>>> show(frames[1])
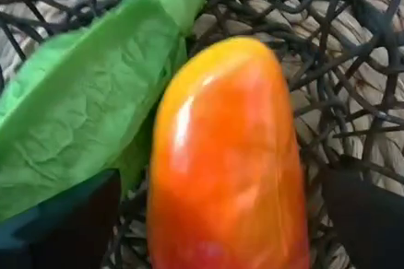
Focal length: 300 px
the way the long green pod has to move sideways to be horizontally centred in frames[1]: right.
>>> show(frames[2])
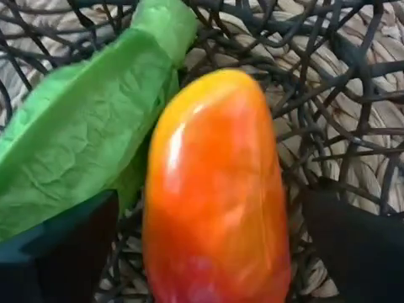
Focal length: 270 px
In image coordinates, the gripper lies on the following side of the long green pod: right.
